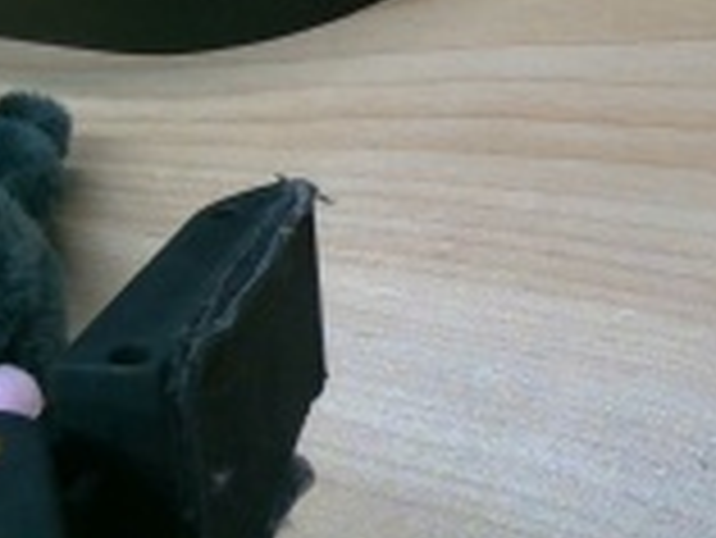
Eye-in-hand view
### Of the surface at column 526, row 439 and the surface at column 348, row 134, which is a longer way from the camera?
surface at column 348, row 134

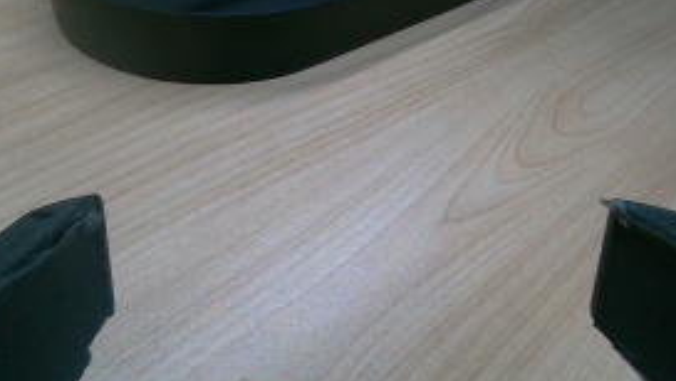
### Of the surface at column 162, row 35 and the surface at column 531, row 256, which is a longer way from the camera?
surface at column 162, row 35

